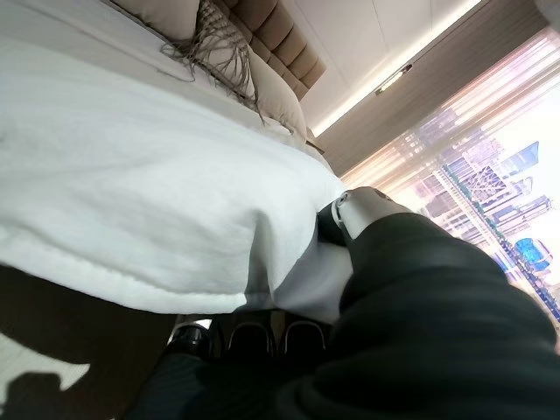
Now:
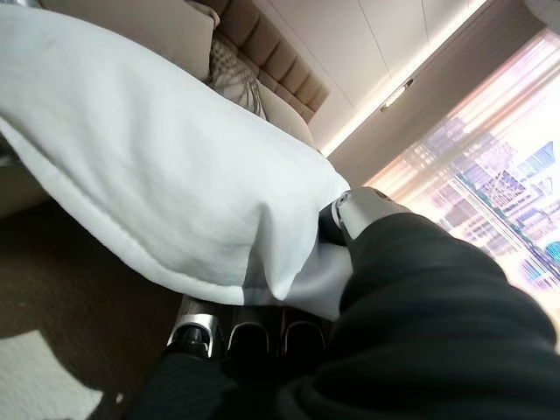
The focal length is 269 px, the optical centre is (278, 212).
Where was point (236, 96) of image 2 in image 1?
[223, 62]
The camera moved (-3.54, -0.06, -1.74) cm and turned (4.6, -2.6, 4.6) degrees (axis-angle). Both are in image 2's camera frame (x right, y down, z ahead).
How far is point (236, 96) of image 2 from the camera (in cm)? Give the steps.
In image 1: (223, 62)
Lens distortion: small
With the camera's turn undone = (223, 62) rotated by (-4.6, 2.6, -4.6) degrees = (227, 94)
Parallax in x = 227 - 236 = -9 px, too small to triangulate
Estimated depth ≈ 135.8 cm
